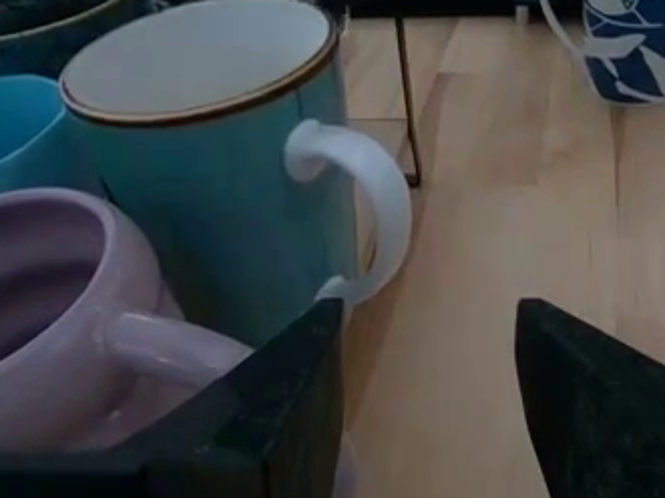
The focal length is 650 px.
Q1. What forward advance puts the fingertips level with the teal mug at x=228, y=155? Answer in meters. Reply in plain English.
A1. The axial distance from the jaws to the teal mug at x=228, y=155 is 0.086 m.

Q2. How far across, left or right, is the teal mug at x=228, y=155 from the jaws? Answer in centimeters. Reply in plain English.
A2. The lateral offset of the teal mug at x=228, y=155 from the gripper fingertips is 5.5 cm left.

